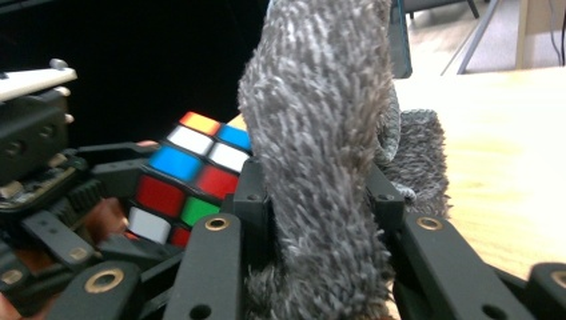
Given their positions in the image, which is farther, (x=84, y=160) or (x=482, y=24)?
(x=482, y=24)

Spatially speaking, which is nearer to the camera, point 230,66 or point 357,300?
point 357,300

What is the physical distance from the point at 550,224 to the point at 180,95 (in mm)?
1090

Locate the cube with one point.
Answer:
(194, 174)

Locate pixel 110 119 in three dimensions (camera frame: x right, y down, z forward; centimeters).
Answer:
(-54.1, -12.7, 90.8)

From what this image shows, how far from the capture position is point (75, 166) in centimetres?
16.4

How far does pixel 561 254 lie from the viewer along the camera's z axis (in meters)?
0.189

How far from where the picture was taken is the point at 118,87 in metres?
0.915

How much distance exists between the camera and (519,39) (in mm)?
1242

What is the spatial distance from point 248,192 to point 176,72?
1.113 m

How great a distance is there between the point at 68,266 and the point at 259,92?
0.375ft

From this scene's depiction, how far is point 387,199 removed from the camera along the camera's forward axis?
0.072 m

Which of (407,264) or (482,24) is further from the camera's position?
(482,24)

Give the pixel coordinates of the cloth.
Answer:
[321, 154]

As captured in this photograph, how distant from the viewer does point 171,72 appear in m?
1.048

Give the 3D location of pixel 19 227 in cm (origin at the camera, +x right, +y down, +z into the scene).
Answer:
(-12.8, 3.3, 14.1)

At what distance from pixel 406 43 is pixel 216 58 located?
1220mm

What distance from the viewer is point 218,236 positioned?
64 millimetres

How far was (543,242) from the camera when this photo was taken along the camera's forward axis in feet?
0.651
